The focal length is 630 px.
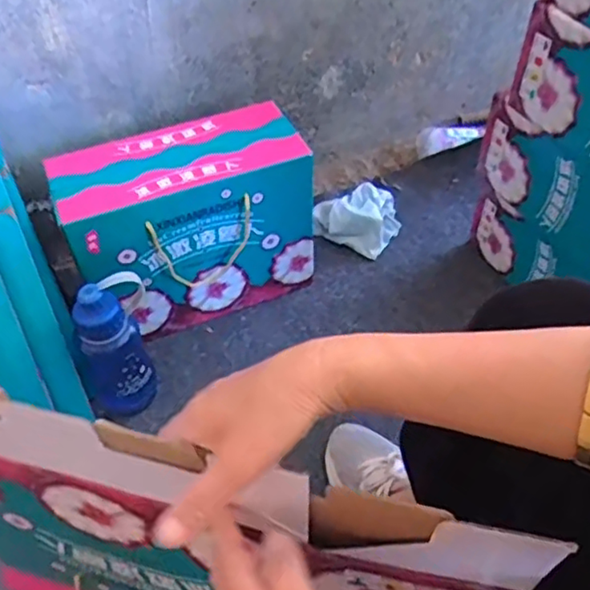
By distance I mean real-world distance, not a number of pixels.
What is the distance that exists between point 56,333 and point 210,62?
18.52 inches

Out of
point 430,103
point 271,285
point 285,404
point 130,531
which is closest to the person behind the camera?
point 285,404

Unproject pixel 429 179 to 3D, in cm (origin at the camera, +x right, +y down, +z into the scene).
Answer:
(25.5, -22.0, 119.4)

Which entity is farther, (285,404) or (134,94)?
(134,94)

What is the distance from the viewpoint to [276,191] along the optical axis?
0.872 meters

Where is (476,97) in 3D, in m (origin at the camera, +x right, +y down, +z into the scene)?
(0.374, -0.407, 1.299)

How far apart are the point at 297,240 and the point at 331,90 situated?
0.319 metres

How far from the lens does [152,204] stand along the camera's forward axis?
81.1 cm

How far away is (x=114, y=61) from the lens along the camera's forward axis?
88.4cm

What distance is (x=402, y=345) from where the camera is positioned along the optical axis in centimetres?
32.2

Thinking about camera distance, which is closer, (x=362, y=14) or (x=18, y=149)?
(x=18, y=149)

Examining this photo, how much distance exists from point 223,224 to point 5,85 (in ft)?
1.131

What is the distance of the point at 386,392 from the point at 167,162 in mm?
648

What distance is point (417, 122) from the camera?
1.278 meters

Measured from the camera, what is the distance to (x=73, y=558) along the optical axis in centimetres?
58.2

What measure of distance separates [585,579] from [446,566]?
10.6cm

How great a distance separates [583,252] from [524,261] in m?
0.119

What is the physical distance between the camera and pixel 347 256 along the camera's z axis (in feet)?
3.585

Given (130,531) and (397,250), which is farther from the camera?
(397,250)

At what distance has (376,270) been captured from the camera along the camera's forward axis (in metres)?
1.073

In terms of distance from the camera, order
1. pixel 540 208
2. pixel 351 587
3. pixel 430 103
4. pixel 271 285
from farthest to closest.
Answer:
pixel 430 103 → pixel 271 285 → pixel 540 208 → pixel 351 587

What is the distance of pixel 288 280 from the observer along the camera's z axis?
102.6cm

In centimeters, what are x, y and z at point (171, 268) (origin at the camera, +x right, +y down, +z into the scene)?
(-17.1, -3.6, 87.3)
